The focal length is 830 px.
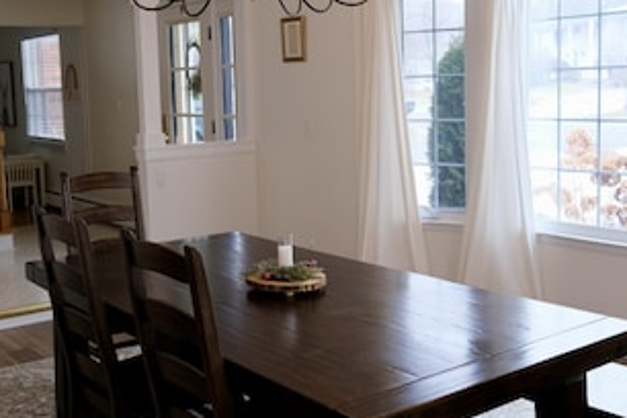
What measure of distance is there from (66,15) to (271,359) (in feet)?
23.8

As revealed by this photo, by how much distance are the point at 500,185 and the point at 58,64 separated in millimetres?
6343

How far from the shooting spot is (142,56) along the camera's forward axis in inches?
212

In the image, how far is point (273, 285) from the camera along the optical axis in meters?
2.68

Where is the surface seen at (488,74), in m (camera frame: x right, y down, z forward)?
(0.93, -0.71, 4.42)

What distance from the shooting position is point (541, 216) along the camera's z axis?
4.61 meters

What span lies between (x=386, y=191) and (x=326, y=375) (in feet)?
10.0

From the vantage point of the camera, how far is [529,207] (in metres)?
4.44

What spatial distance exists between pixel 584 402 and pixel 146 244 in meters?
1.30

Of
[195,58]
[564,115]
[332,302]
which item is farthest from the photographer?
[195,58]

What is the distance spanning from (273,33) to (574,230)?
2440 millimetres

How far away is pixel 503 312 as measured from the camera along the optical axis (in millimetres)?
2437

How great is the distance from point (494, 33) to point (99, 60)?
5.13m

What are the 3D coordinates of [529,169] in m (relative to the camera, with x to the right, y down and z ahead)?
(1.15, -0.22, 4.46)

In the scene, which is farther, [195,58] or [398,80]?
[195,58]

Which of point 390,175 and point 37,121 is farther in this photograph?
point 37,121

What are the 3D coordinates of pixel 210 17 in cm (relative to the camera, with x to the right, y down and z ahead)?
(-79, -146, 625)

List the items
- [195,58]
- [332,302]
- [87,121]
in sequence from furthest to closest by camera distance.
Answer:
[87,121]
[195,58]
[332,302]

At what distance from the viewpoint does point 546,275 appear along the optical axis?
14.8ft

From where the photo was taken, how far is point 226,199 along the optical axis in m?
5.91

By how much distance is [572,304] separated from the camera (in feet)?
14.5

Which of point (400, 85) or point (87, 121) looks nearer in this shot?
point (400, 85)

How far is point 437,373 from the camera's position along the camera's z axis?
1.95 m
